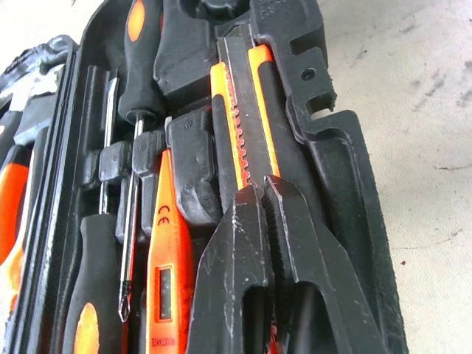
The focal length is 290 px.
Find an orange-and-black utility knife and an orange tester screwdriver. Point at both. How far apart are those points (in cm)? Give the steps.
Orange-and-black utility knife: at (243, 125), depth ≈ 11.3 cm
Orange tester screwdriver: at (166, 243), depth ≈ 11.3 cm
Gap across the image ≈ 5.5 cm
Depth gap = 11.3 - 11.3 = 0.0 cm
Straight-line distance = √(gap across the image² + depth gap²) = √(5.5² + 0.0²) = 5.5 cm
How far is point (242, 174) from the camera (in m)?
0.11
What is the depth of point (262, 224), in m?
0.07
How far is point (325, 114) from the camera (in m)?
0.10
